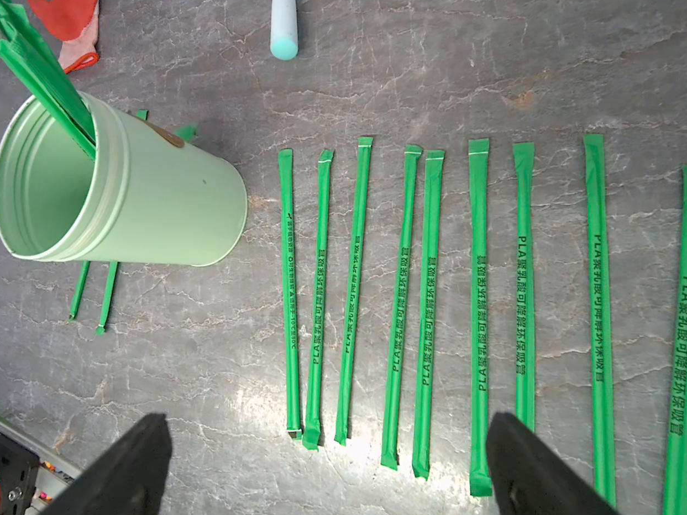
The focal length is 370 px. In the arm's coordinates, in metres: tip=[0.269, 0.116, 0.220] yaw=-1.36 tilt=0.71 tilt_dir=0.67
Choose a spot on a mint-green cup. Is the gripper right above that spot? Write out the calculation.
Mint-green cup: at (153, 204)
Going straight down, the gripper lands at: (421, 342)
Offset right in the picture ≈ -0.166 m
Offset up in the picture ≈ 0.090 m
Picture right, in the arm's axes = (cos(yaw), sin(yaw)) = (cos(-1.36), sin(-1.36)) = (0.209, -0.978)
Picture up, in the arm's axes = (-sin(yaw), cos(yaw)) = (0.978, 0.209)
Move = offset right × picture right + offset up × picture up = -0.166 × (0.209, -0.978) + 0.090 × (0.978, 0.209) = (0.053, 0.181) m
Goal = tip + move = (0.269, 0.116) + (0.053, 0.181) = (0.322, 0.297) m
Distance to move = √(0.053² + 0.181²) = 0.189 m
Lined up (within 0.02 m)? 0.189 ≥ 0.02, so no
